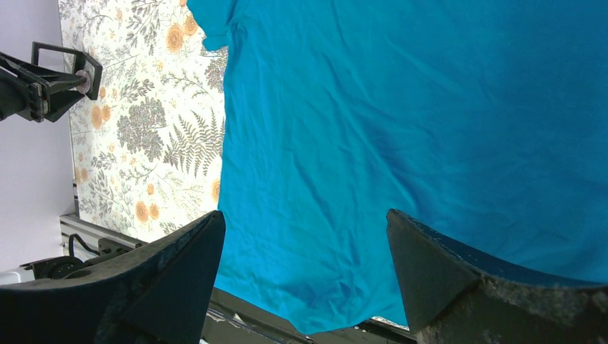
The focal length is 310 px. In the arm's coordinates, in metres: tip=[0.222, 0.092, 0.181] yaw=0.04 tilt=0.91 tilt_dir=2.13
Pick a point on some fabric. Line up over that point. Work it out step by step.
Fabric: at (416, 107)
Spot straight below the gripper: (405, 176)
Gap right in the picture ≈ 0.008 m
Gap up in the picture ≈ 0.063 m
Picture right, in the arm's axes = (cos(yaw), sin(yaw)) = (cos(0.04), sin(0.04)) = (0.999, 0.040)
Picture up, in the arm's axes = (-sin(yaw), cos(yaw)) = (-0.040, 0.999)
Move = gap right × picture right + gap up × picture up = 0.008 × (0.999, 0.040) + 0.063 × (-0.040, 0.999) = (0.005, 0.063) m
Goal = tip + move = (0.222, 0.092) + (0.005, 0.063) = (0.227, 0.155) m
Distance to move = √(0.005² + 0.063²) = 0.063 m
Lined up before moving (within 0.02 m)? 0.063 ≥ 0.02, so no
